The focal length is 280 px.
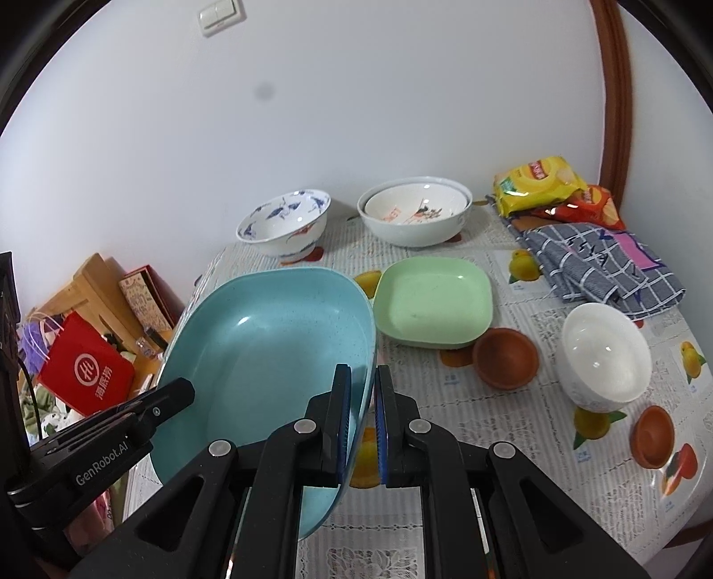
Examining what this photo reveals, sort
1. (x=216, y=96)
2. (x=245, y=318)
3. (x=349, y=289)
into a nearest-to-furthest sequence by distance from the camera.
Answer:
(x=349, y=289) < (x=245, y=318) < (x=216, y=96)

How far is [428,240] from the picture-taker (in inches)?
15.56

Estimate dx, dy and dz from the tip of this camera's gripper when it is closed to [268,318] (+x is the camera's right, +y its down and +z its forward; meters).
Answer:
(-0.063, -0.027, 0.045)

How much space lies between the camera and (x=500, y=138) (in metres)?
0.429

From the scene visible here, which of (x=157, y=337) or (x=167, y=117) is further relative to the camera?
(x=157, y=337)

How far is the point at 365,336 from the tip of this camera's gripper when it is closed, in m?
0.022

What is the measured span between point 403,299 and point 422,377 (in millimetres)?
117

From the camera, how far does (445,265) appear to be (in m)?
0.370

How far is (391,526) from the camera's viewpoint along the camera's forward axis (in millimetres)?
179

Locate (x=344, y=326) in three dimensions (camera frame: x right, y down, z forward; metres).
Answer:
(-0.010, 0.012, 0.147)

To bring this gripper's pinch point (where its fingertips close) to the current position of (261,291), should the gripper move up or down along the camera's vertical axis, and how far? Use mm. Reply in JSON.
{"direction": "up", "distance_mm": 44}

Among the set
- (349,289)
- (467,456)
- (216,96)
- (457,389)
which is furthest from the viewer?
(216,96)

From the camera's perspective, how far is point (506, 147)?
440 millimetres

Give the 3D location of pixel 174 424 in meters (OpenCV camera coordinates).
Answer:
(-0.119, 0.076, 0.132)

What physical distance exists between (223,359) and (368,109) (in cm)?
46.8

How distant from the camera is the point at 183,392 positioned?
0.451ft

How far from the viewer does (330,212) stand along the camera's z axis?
555 mm

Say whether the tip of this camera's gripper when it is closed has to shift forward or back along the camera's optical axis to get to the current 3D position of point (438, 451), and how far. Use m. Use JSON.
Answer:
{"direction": "back", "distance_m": 0.065}

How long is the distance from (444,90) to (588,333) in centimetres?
45.7

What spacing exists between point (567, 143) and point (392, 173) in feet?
1.377

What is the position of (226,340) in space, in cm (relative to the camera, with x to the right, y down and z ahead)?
(-9.5, 2.6, 17.5)

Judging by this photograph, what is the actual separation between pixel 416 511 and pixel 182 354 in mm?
224

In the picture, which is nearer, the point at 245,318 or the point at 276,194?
the point at 245,318

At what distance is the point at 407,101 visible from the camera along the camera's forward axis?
393mm

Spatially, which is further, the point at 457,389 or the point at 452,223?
the point at 452,223

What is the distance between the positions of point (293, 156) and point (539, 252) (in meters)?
0.464

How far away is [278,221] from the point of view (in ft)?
1.711
